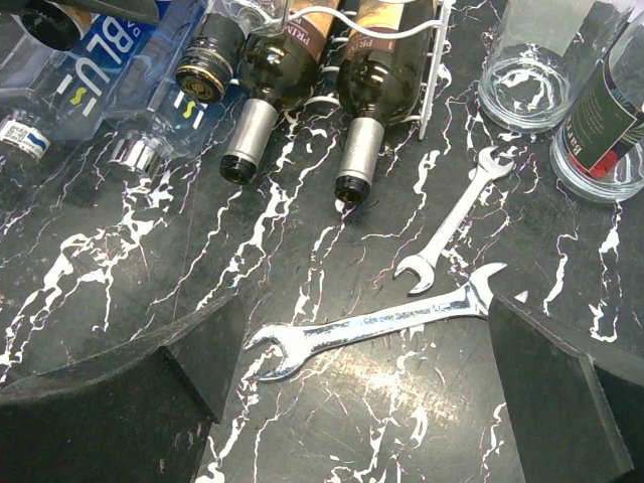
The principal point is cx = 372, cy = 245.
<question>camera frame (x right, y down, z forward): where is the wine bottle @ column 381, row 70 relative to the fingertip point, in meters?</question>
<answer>(0.010, -0.165, 0.213)</answer>
